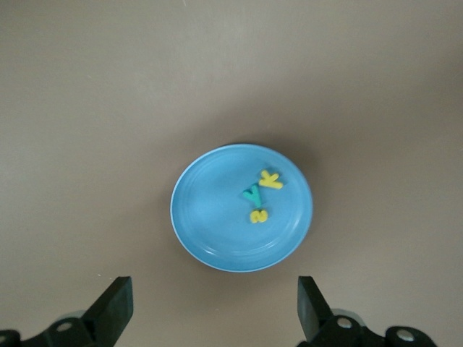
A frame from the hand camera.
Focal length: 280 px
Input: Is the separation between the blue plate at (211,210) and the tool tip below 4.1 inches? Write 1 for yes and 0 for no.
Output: 0
